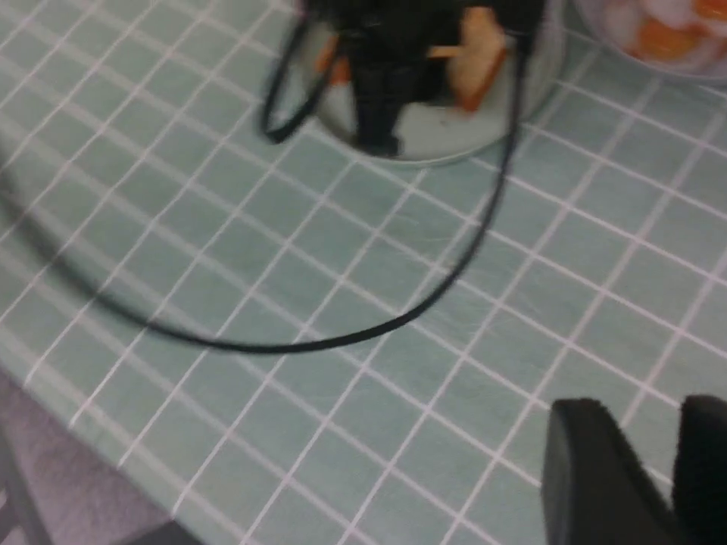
What's the distance to the tiled table seen at <318, 265> from the camera position, in centimeters? About 46.7cm
Taking depth into account, what's the distance between pixel <74, 315> and pixel <643, 204>, in centimeters? About 39.3cm
For this image, determine the depth of pixel <301, 374>. Report lengths in centimeters. About 43.9cm
Depth to pixel <234, 222>, please. Report lengths in centimeters. About 49.4cm
Estimate how far pixel <301, 374> lies from the tiled table seen at <318, 265> in the physical scene. Report lengths in centimeters. About 7.6cm
What's the z-distance of pixel <643, 204> from the camera, in centimeters? About 43.9cm
Need to know the nearer one: pixel <578, 369> or pixel <106, 182>. Pixel <578, 369>
